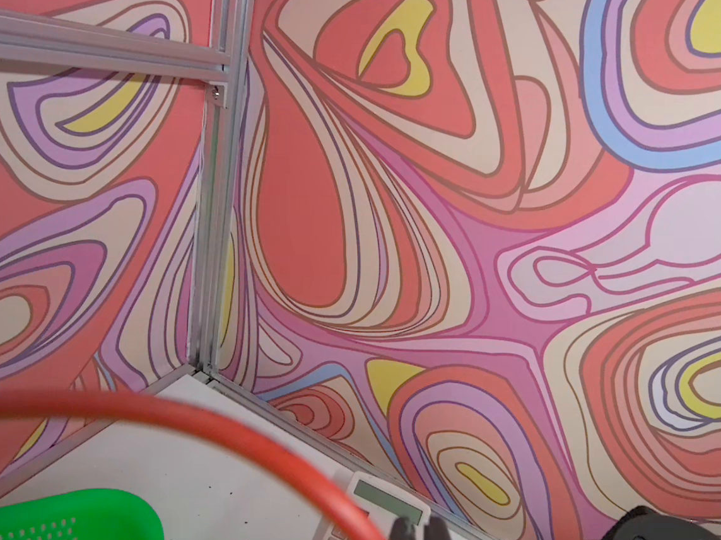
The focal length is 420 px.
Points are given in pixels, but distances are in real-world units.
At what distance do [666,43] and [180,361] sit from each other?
79.2 cm

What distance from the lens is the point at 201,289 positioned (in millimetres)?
718

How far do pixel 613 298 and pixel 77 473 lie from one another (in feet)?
2.225

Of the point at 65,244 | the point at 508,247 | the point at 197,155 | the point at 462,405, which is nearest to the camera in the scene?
the point at 508,247

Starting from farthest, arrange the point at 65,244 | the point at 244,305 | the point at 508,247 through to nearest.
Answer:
1. the point at 244,305
2. the point at 65,244
3. the point at 508,247

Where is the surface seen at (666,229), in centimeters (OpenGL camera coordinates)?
(32.2, 4.0, -41.0)

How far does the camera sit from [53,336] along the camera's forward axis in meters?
0.553

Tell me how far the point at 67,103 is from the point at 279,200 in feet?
0.798

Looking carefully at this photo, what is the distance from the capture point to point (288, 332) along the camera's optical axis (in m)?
0.702

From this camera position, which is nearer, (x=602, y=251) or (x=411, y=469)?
(x=602, y=251)

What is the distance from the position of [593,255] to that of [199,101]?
20.65 inches

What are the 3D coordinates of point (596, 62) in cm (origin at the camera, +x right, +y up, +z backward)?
(23.4, 19.1, -40.5)

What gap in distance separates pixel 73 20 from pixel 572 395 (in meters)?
0.653

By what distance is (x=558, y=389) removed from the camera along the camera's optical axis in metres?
0.510

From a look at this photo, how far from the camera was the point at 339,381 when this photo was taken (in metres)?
0.682

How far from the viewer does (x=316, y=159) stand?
0.585m

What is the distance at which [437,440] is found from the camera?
2.052 feet

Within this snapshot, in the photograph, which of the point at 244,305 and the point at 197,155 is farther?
the point at 244,305

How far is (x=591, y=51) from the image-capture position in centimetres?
40.6

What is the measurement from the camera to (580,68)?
41.4cm

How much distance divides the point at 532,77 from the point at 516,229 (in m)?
0.150

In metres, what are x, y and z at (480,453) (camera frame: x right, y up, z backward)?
(0.182, -0.257, -0.595)

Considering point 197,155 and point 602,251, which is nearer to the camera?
point 602,251
